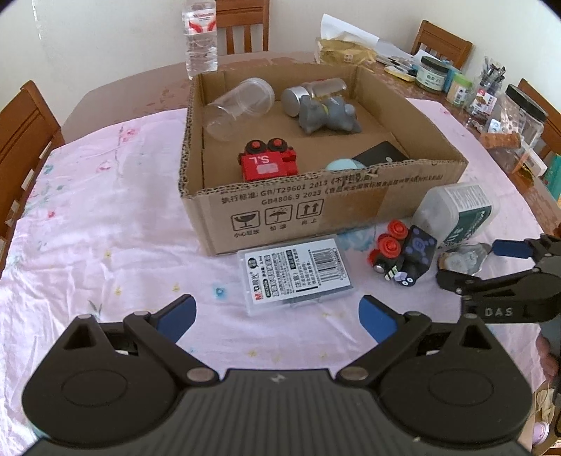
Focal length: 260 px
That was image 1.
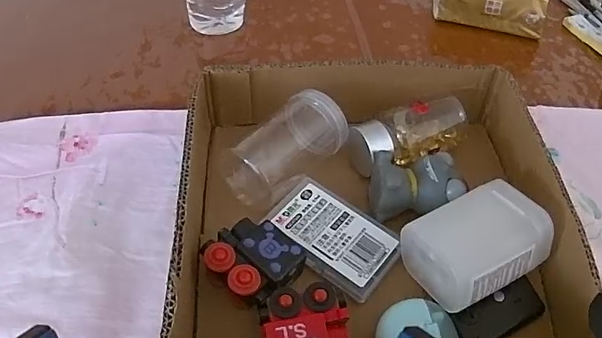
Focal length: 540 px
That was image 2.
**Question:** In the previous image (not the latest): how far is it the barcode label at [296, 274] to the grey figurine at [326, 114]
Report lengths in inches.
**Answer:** Around 8 inches, point to point.

